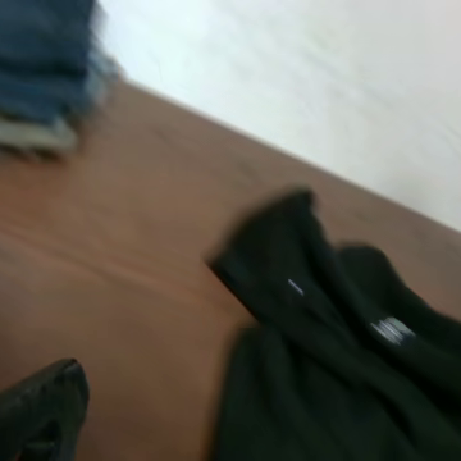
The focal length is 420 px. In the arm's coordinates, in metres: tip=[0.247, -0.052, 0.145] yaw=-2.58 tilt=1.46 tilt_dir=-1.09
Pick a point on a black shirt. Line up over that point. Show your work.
Black shirt: pixel (347, 346)
Spot straight below the gripper: below the picture
Offset right in the picture: about 0.148 m
Offset up in the picture: about 0.173 m
Picture right, in the arm's axes = (cos(yaw), sin(yaw)) = (cos(-2.58), sin(-2.58)) = (-0.846, -0.533)
Picture up, in the arm's axes = (-sin(yaw), cos(yaw)) = (0.533, -0.846)
Move = offset right * picture right + offset up * picture up = 0.148 * (-0.846, -0.533) + 0.173 * (0.533, -0.846) = (-0.033, -0.225) m
Target = tip + move = (0.247, -0.052) + (-0.033, -0.225) = (0.214, -0.277) m
Distance to move = sqrt((-0.033)^2 + (-0.225)^2) = 0.227 m
Lined up to begin with (within 0.02 m)? 0.227 >= 0.02, so no
